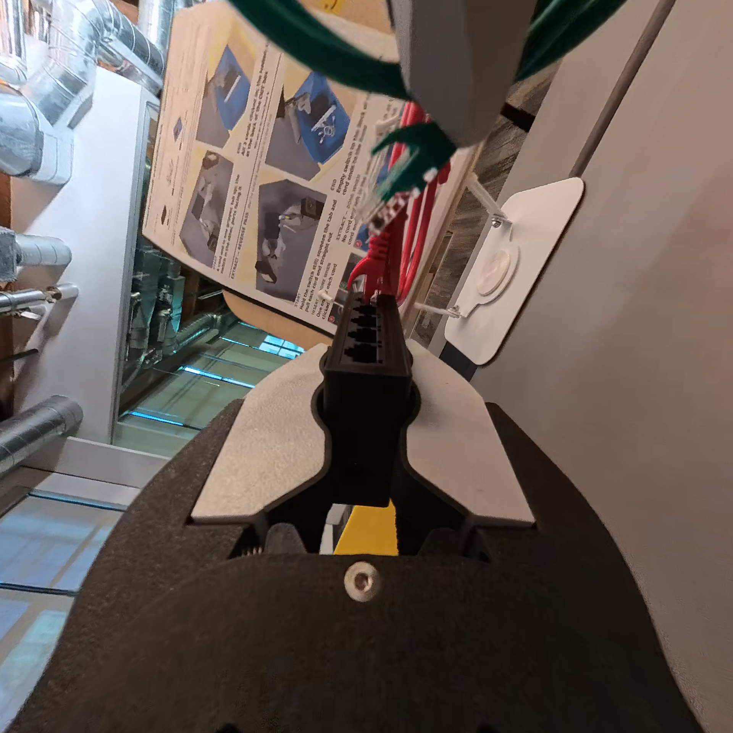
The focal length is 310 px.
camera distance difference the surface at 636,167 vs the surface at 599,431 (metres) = 0.039
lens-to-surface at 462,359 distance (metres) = 0.443
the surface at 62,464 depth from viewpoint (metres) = 2.815
